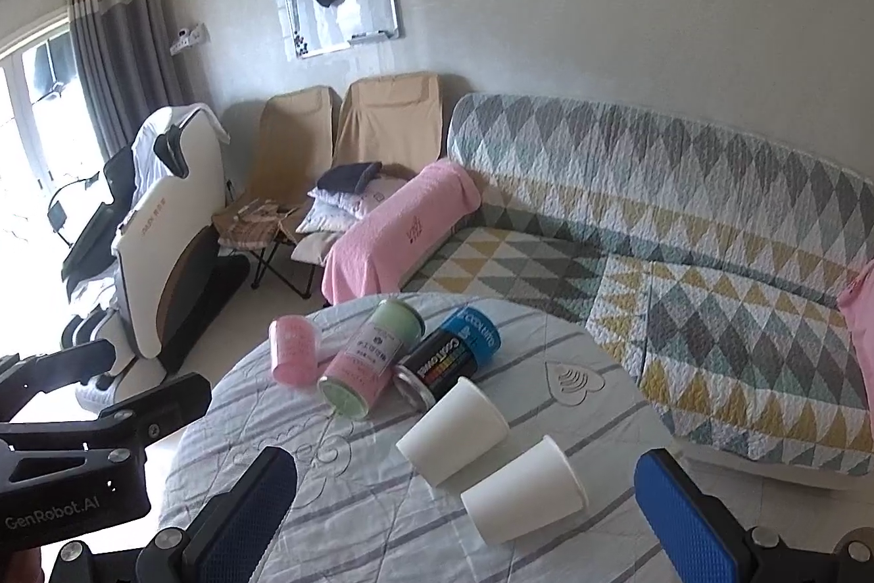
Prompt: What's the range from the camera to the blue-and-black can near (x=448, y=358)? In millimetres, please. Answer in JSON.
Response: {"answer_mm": 415}

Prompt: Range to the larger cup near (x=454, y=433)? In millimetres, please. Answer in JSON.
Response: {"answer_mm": 353}

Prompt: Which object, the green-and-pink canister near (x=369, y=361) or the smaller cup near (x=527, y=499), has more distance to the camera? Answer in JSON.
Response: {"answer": "green-and-pink canister"}

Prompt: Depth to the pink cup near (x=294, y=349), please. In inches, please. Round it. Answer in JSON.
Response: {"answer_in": 18}

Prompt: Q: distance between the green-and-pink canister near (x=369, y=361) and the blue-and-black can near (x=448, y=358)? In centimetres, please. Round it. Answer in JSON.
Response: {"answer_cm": 8}

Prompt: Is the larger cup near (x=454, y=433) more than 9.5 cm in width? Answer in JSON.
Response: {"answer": false}

